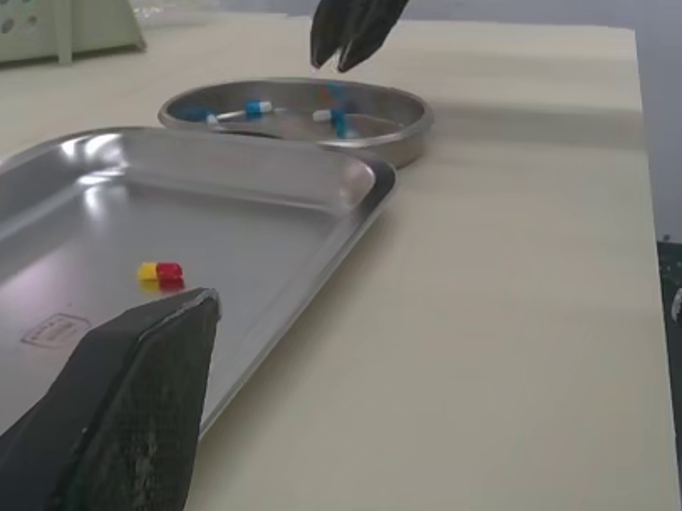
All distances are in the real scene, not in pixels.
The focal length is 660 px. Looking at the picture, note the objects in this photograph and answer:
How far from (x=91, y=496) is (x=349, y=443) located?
0.458 ft

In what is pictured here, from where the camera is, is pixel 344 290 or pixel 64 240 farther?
pixel 64 240

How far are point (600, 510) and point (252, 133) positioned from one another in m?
0.263

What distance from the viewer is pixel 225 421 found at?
0.679ft

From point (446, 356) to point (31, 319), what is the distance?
0.531ft

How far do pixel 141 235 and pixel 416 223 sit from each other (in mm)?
130

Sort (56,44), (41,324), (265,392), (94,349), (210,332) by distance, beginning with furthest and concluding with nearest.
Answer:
(56,44) > (41,324) > (265,392) > (210,332) > (94,349)

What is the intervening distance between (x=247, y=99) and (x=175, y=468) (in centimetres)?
40.8

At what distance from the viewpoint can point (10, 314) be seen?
0.270 metres

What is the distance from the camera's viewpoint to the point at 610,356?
22.3 centimetres

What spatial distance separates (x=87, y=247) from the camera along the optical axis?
12.34 inches

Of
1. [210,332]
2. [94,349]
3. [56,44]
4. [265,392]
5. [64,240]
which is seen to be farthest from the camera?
[56,44]

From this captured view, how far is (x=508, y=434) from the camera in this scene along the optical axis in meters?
0.194

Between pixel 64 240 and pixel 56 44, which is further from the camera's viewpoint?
pixel 56 44

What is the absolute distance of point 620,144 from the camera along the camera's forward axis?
397 mm

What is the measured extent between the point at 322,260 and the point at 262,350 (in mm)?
55

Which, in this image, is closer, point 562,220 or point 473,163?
point 562,220

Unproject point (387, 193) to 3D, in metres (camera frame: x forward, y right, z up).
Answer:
(0.292, 0.021, 0.028)

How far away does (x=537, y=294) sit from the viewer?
257 millimetres

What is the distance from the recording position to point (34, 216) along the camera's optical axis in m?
0.345

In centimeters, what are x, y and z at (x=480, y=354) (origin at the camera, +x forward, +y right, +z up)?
(22.7, 4.9, -3.4)

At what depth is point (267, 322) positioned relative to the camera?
8.36 inches

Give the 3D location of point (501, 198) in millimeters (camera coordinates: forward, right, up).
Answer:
(331, 82, 29)
